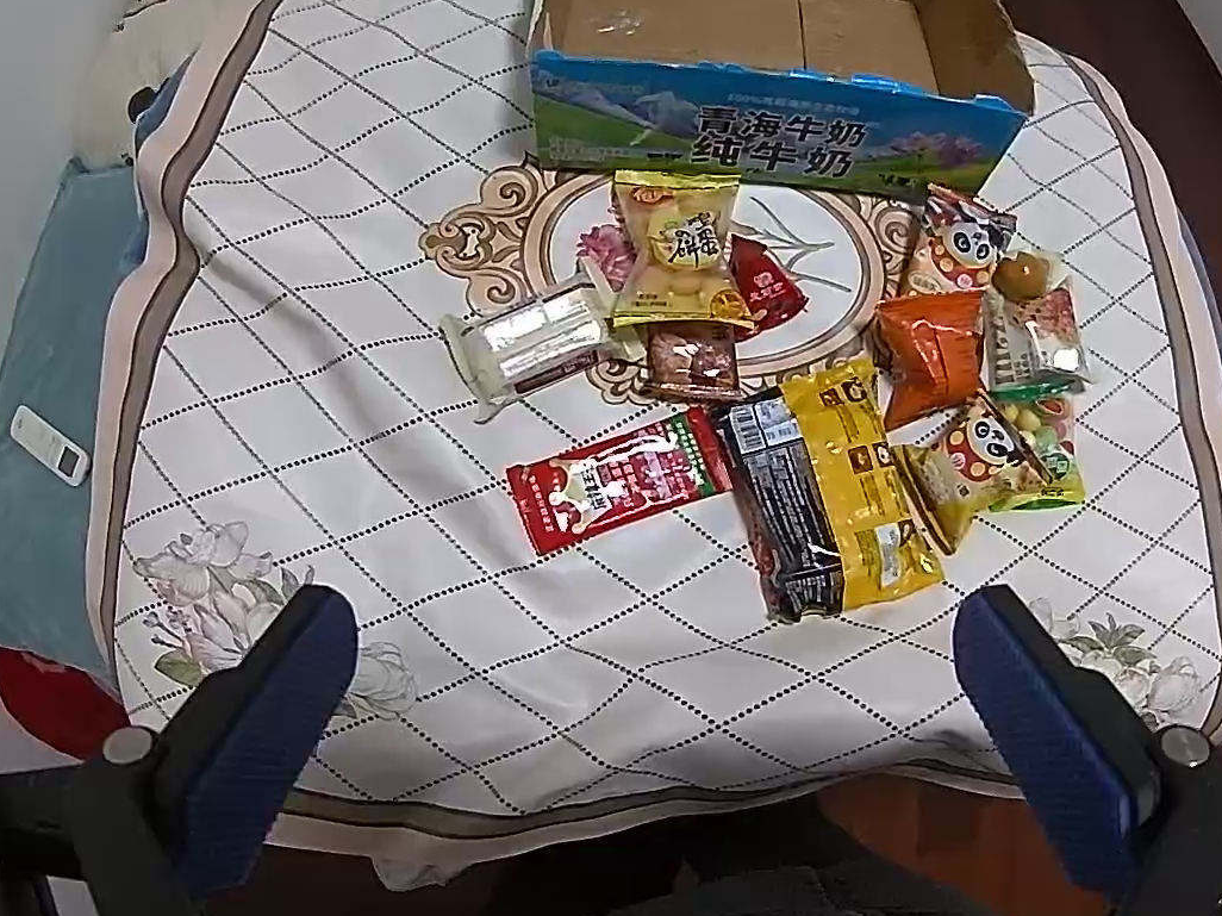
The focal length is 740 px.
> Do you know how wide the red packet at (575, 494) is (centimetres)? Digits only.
4.8
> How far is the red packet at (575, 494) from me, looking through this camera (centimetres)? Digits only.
41.0
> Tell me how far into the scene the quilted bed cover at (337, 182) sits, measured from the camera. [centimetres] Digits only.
44.1
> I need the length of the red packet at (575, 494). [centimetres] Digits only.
12.0
